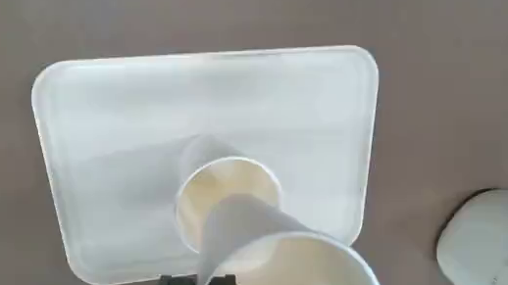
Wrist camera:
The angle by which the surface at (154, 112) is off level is 0°.
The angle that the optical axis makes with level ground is 68°.
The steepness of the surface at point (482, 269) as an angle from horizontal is 85°.
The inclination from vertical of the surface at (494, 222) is 2°.
